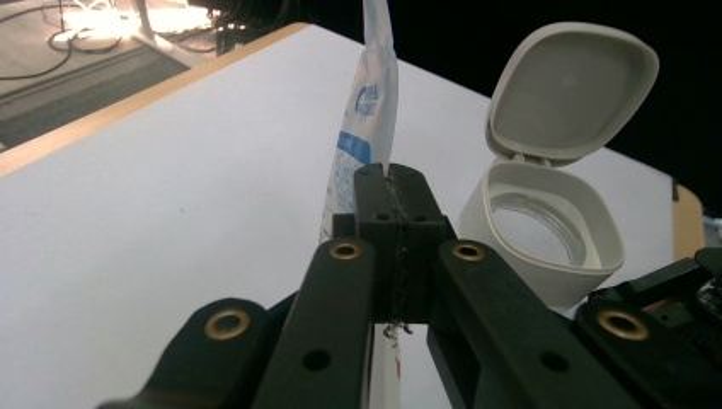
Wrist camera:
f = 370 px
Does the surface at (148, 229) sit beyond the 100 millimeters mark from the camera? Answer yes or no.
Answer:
yes
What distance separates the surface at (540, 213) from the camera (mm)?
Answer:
235 millimeters
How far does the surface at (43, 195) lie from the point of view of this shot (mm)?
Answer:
284 millimeters
